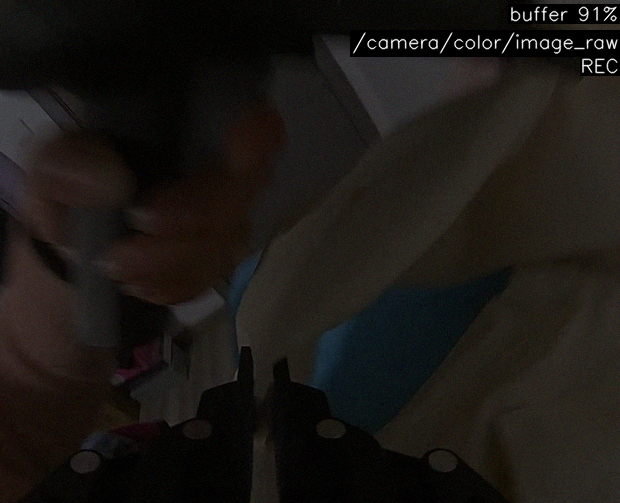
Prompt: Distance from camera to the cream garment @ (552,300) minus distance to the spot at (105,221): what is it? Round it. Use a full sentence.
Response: The cream garment @ (552,300) is farther from the camera than the spot at (105,221) by 4 cm.

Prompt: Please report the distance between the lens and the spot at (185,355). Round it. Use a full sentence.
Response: The estimated depth of the spot at (185,355) from the camera is 170 cm.

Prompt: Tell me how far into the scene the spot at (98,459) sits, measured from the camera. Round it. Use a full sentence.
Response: The spot at (98,459) appears at a camera distance of 6 cm.

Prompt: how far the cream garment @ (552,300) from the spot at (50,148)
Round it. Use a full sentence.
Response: A straight line from the cream garment @ (552,300) to the spot at (50,148) would be 21 cm long.

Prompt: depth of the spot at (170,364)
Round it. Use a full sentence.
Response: From where the picture was taken, the spot at (170,364) is about 152 cm away.

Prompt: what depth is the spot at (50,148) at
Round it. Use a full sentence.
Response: The spot at (50,148) sits 9 cm from the camera.

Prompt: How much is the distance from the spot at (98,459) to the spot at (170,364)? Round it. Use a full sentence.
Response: The distance from the spot at (98,459) to the spot at (170,364) is 165 cm.

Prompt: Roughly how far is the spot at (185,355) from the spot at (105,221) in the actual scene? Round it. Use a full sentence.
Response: The straight-line distance between the spot at (185,355) and the spot at (105,221) is 176 cm.

